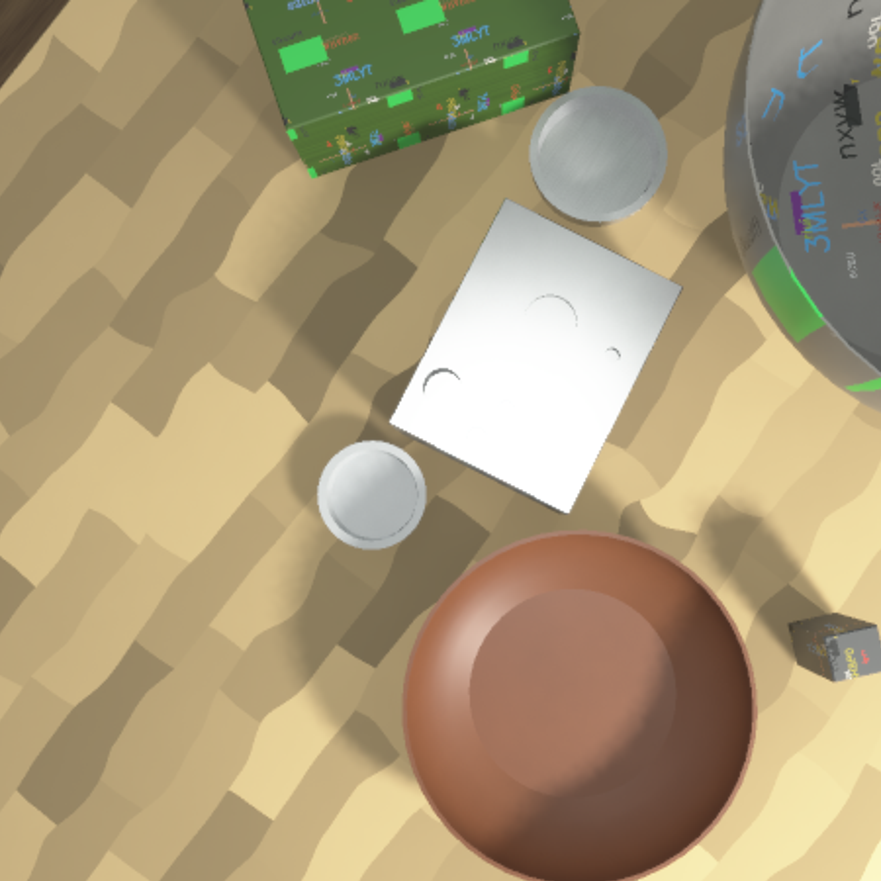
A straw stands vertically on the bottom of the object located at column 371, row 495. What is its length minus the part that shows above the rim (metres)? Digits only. 0.009
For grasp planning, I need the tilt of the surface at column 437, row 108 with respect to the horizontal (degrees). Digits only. 90
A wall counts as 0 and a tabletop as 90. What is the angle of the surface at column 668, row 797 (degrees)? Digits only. 52
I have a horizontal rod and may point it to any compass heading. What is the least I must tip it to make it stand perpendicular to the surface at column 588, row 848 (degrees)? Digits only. 43
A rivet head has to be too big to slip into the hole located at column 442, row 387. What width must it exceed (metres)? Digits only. 0.018
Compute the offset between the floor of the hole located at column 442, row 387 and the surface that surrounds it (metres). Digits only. 0.015
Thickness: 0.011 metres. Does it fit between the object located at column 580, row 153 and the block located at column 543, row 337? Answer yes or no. Yes.
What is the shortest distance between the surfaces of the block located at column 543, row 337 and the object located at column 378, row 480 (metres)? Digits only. 0.007
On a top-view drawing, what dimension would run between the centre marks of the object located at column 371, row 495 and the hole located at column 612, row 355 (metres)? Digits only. 0.129
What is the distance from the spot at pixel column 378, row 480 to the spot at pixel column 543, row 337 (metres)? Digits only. 0.111
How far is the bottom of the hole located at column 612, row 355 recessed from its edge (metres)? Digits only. 0.005
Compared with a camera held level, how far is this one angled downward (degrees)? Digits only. 85
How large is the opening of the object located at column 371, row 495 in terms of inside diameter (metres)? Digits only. 0.045
